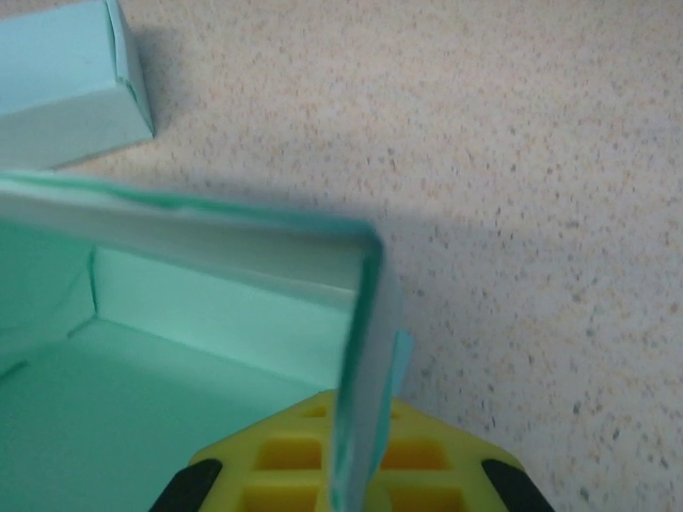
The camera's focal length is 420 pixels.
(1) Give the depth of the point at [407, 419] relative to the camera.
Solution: Roughly 7.7 centimeters.
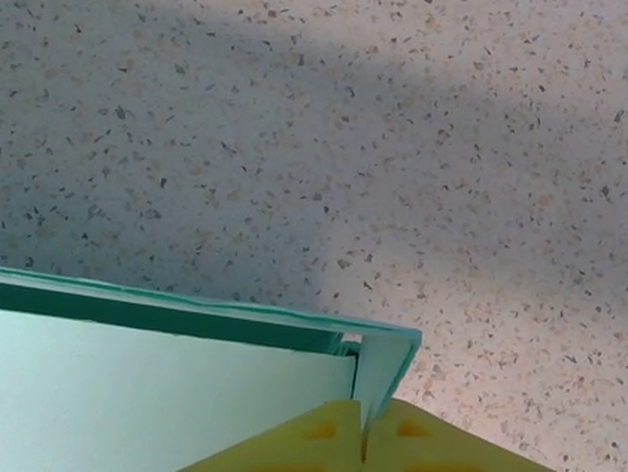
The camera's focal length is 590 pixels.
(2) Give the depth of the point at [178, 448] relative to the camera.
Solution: Roughly 11.7 centimeters.
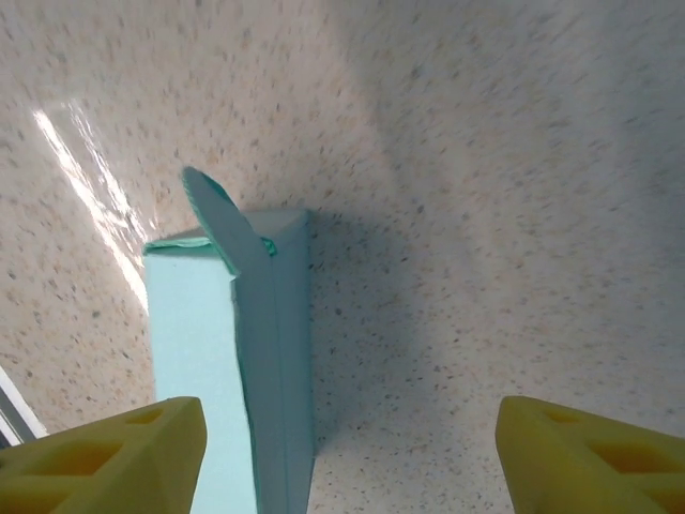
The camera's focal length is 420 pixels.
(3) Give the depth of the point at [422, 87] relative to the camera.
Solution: Roughly 22.2 centimeters.
